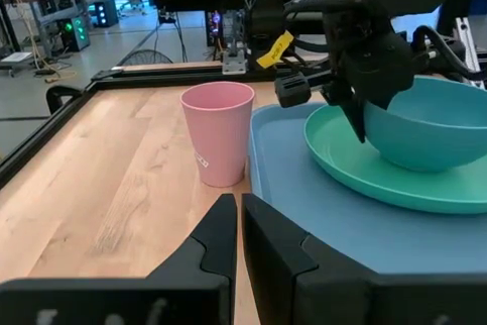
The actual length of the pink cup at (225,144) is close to 12.4 cm.
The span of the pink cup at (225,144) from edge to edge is 6.6 cm.
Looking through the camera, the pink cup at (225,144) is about 36.2 cm away.
